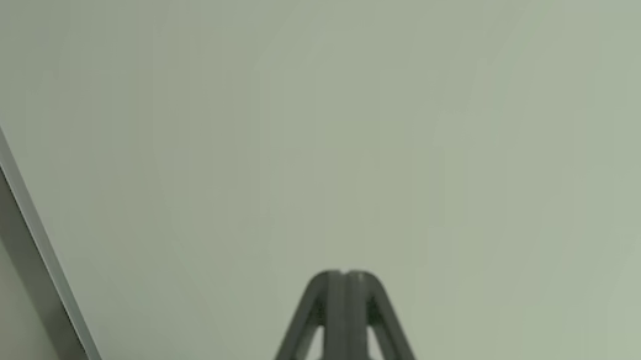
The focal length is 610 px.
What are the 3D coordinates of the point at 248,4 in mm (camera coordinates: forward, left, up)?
(572, 63, 158)

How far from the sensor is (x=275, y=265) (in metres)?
0.730

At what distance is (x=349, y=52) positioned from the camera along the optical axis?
0.585 meters

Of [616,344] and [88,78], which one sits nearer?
[88,78]

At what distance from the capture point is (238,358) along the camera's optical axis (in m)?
0.824

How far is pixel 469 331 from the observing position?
2.481 feet

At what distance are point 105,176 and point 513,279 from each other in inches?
19.10

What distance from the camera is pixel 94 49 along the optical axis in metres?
0.609

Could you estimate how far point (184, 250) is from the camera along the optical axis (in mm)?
730

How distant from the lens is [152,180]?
68.2cm

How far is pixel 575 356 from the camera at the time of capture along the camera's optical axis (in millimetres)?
764

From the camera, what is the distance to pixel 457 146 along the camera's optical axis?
2.038ft

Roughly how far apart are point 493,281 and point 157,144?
1.365 ft

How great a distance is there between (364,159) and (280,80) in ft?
0.391

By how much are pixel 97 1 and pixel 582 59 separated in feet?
1.470

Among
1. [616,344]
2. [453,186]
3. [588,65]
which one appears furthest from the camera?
[616,344]

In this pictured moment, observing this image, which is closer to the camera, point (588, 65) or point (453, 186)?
point (588, 65)

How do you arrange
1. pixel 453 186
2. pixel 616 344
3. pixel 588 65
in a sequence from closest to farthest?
pixel 588 65 → pixel 453 186 → pixel 616 344

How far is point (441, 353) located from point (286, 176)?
33.1 centimetres

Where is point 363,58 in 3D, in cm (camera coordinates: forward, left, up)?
(58.6, -4.2, 11.3)

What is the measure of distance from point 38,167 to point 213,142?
0.685 feet

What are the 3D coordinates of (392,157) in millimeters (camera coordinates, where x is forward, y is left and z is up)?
(638, -77, 23)

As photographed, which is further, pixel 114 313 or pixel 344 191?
pixel 114 313
